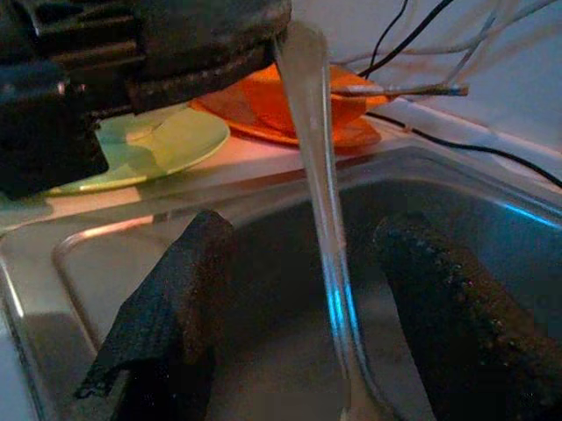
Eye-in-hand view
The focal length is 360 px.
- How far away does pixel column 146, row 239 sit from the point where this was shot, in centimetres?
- Roughly 20 cm.
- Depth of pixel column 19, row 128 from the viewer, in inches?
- Roughly 3 in.
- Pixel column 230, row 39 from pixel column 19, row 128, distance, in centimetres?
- Roughly 6 cm.
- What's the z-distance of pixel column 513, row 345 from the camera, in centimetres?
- Roughly 6 cm.
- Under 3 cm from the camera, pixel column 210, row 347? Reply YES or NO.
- NO.
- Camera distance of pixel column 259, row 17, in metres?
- Roughly 0.12 m.
